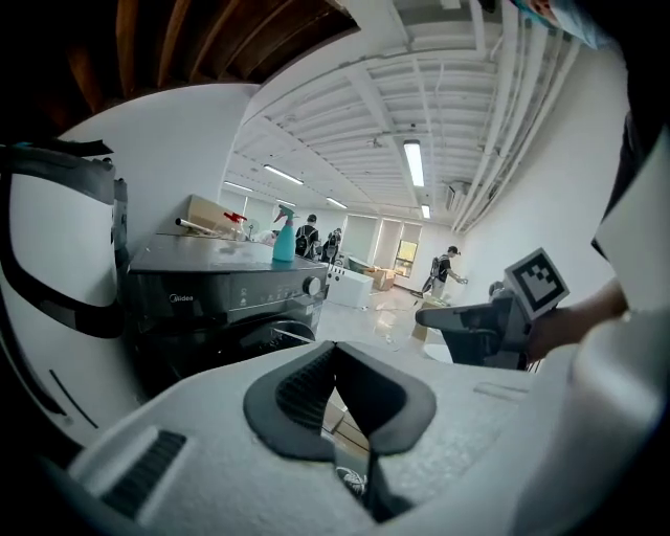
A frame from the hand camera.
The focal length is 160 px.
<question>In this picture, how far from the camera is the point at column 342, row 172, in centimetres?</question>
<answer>344.7 centimetres.</answer>
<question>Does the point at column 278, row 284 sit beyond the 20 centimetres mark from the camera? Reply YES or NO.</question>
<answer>YES.</answer>
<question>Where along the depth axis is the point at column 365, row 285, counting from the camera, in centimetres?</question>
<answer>307.9 centimetres.</answer>
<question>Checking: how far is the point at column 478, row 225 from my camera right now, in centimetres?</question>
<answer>290.5 centimetres.</answer>
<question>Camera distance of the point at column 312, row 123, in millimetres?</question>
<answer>1865 millimetres.</answer>
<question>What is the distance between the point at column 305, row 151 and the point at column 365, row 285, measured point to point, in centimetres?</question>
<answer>290.4 centimetres.</answer>
